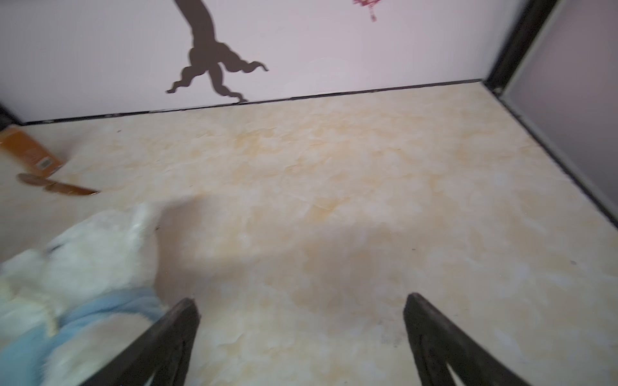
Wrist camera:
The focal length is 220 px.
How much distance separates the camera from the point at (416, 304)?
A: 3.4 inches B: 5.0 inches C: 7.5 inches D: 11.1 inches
A

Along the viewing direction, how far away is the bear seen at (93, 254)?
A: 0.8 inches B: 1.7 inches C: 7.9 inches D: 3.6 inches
C

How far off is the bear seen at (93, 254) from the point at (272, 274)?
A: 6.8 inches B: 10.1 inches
A

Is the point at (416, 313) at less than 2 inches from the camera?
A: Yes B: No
B

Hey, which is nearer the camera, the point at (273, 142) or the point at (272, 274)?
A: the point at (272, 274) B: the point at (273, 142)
A

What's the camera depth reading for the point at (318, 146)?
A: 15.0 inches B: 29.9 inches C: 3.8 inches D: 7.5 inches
A

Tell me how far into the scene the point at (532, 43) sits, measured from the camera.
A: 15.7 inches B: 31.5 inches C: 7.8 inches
A

